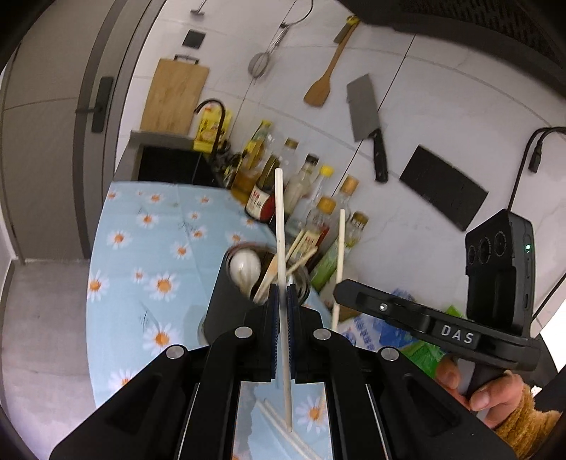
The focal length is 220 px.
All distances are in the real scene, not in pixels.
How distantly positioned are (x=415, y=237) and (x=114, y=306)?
1.821ft

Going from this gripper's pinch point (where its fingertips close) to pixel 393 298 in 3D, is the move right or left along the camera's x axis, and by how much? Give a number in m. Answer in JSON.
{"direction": "right", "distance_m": 0.075}

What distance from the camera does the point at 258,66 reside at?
2.476 feet

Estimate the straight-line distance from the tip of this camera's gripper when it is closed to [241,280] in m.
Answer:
0.145

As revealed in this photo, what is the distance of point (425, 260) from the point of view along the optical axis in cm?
35.8

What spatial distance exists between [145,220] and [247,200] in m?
0.337

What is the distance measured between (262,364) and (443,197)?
0.410 m

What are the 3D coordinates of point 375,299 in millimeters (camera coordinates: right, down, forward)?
(63, 44, 138)

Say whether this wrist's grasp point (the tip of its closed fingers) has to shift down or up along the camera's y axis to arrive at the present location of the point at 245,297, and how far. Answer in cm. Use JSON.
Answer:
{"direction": "down", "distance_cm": 2.4}

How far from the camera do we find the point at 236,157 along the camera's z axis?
0.842m

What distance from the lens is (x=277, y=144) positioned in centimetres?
61.0

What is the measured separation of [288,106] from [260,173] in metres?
0.287

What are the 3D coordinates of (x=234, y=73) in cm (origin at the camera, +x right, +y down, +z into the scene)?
(-24.9, -80.9, 83.7)

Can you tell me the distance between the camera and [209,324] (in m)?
0.266

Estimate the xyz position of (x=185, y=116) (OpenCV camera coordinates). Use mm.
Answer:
(-481, -583, 866)

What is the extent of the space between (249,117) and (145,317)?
936 millimetres

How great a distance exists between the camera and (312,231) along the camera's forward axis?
18.12 inches

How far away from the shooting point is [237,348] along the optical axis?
0.070 metres

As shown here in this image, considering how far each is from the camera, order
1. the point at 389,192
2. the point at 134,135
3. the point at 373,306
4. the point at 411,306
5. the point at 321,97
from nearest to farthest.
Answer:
1. the point at 411,306
2. the point at 373,306
3. the point at 389,192
4. the point at 321,97
5. the point at 134,135

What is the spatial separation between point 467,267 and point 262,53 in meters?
1.070

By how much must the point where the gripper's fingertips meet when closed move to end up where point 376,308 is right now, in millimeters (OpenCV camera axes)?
(64, 15, 6)

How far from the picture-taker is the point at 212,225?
0.548 m

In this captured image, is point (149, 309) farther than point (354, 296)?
Yes

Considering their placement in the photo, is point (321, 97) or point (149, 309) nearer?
point (149, 309)

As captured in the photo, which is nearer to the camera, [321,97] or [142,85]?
[321,97]

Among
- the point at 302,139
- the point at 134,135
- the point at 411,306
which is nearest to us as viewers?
the point at 411,306

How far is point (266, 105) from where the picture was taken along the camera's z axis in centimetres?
79.3
